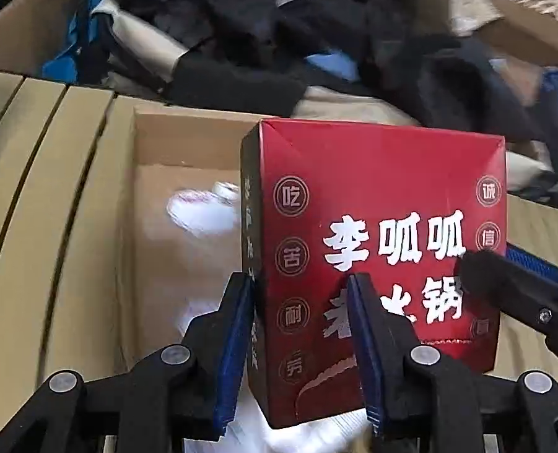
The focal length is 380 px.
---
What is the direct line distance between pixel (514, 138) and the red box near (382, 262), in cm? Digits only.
48.0

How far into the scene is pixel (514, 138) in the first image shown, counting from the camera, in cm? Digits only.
46.8

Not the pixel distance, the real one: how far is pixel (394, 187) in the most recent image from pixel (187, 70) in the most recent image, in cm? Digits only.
38.1

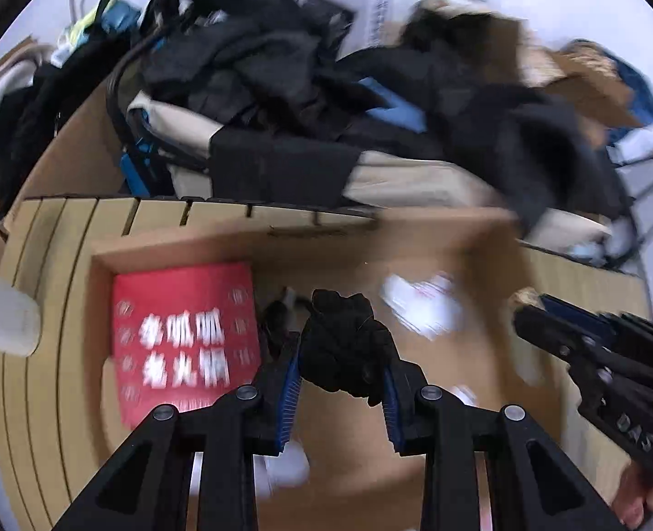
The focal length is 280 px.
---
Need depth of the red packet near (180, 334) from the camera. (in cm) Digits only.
15.5

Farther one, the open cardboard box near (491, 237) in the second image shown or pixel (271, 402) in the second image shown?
open cardboard box near (491, 237) in the second image shown

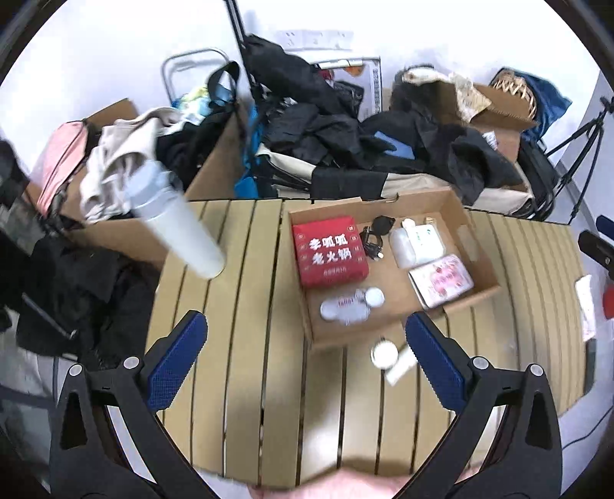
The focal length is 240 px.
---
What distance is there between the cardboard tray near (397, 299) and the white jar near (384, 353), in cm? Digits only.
9.2

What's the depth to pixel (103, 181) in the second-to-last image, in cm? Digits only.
36.2

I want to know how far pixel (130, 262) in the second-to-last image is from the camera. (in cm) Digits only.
15.0

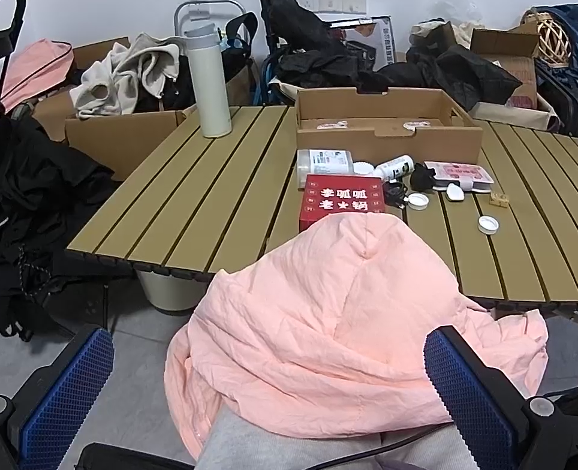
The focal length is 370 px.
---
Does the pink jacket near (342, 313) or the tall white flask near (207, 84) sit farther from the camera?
tall white flask

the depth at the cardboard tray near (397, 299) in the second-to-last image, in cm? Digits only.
34.9

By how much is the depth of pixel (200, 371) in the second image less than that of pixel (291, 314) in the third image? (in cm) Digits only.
20.3

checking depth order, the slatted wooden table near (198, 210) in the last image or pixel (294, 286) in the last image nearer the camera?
pixel (294, 286) in the last image

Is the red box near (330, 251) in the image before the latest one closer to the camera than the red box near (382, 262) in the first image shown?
No.

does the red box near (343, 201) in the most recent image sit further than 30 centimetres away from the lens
Yes.

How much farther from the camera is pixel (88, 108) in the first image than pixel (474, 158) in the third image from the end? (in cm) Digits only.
7.9

